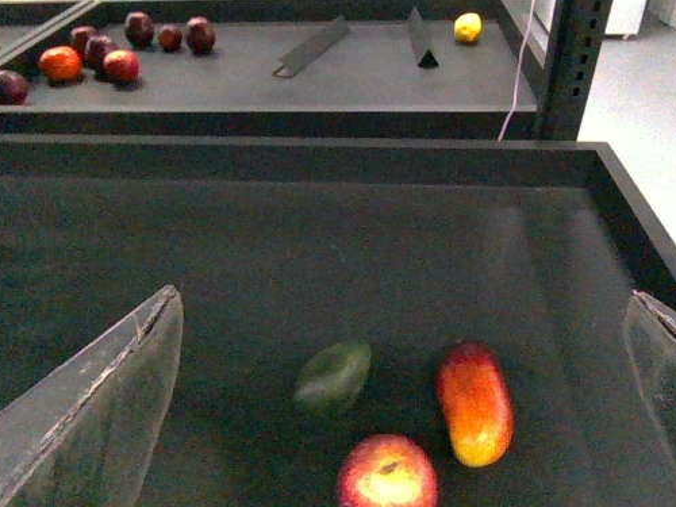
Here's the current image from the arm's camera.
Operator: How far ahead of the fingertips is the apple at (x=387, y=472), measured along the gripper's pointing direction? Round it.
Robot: 0.17 meters
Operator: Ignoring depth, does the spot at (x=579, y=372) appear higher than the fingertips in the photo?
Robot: no
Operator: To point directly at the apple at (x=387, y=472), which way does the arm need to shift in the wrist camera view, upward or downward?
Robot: down
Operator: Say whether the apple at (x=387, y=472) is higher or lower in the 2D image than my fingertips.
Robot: lower
